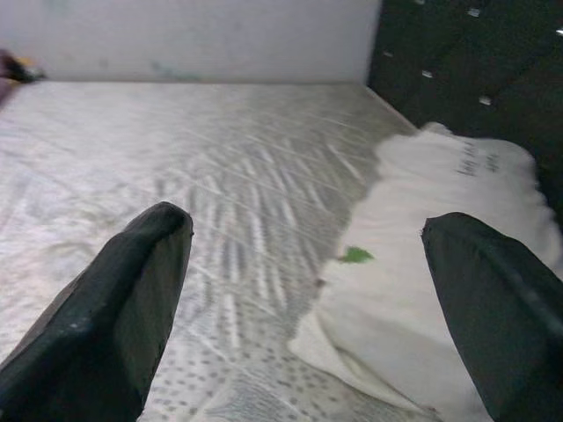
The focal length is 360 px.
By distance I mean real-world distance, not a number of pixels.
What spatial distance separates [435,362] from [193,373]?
29.6 centimetres

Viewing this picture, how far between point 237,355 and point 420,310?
246 mm

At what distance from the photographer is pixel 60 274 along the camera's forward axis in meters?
0.575

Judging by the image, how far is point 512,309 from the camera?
0.067m

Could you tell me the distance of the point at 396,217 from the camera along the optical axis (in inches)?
21.14

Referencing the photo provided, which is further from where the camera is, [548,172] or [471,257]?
[548,172]

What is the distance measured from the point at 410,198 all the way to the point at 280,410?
360mm

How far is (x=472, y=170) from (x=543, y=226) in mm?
134

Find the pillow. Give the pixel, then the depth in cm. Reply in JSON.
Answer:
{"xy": [440, 265], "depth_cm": 9.7}

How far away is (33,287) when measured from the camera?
551 mm

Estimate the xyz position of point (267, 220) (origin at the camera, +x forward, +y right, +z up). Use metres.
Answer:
(0.720, -0.025, -0.023)

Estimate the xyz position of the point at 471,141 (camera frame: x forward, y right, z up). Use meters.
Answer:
(0.704, 0.382, 0.134)

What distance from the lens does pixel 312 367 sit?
1.568 ft

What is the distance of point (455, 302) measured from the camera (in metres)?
0.089

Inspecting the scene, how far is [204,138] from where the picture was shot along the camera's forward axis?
0.989m

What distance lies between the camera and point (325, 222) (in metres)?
0.728

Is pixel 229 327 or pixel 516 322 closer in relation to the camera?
pixel 516 322

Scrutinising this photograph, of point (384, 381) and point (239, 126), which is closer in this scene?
point (384, 381)

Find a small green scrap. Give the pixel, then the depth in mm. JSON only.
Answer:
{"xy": [355, 255], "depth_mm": 501}
